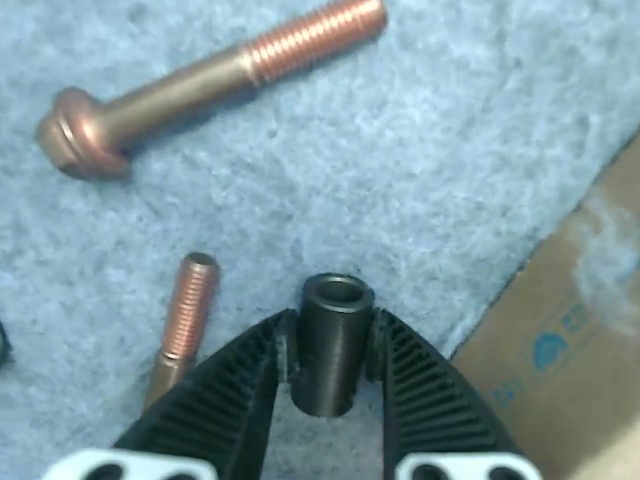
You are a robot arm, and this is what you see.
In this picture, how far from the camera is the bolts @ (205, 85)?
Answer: 93 mm
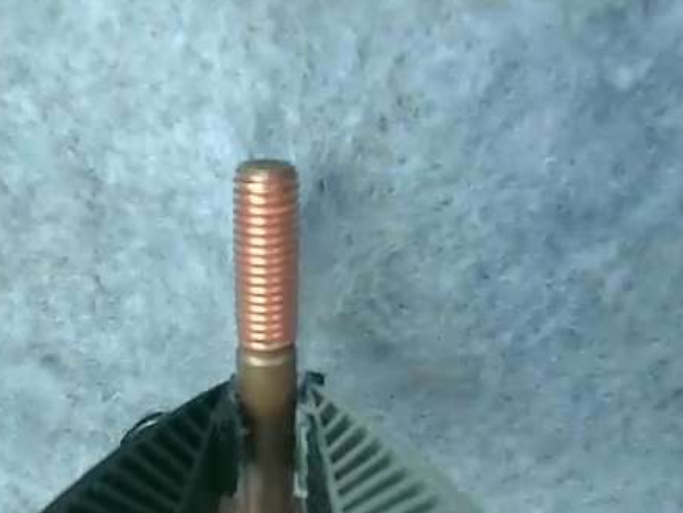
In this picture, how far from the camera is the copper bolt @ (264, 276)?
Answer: 113 mm
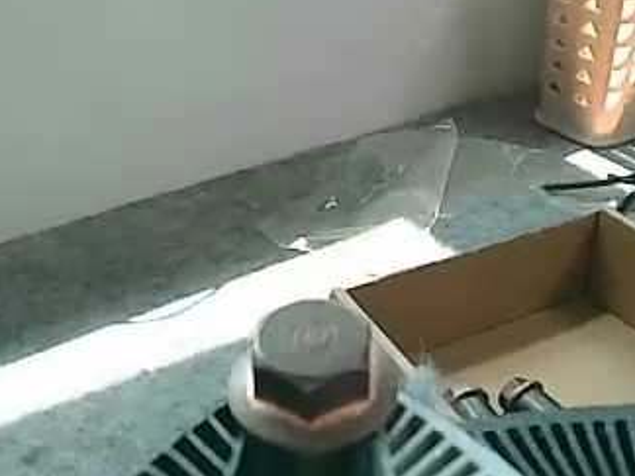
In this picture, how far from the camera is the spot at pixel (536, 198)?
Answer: 550 mm
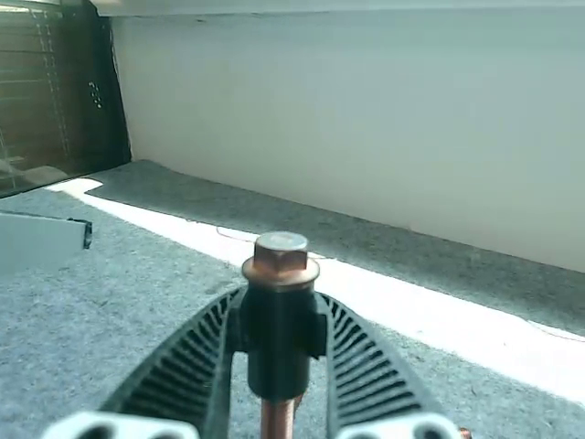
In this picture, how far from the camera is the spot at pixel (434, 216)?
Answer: 487 mm
